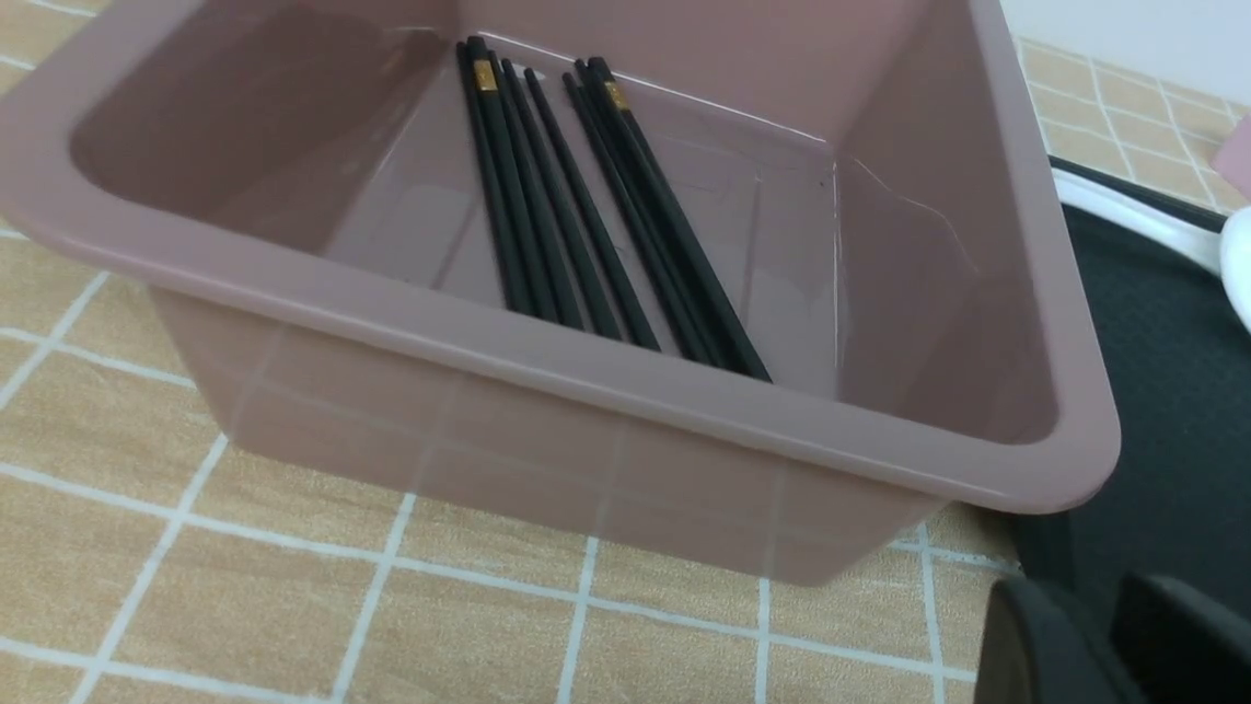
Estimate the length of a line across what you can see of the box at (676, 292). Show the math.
True size ≈ 20.7 cm
Opposite edges: (150, 292), (1084, 292)
Apparent size = 1084 - 150 = 934 px
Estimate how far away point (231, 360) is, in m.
0.203
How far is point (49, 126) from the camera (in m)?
0.174
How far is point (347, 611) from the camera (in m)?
0.226
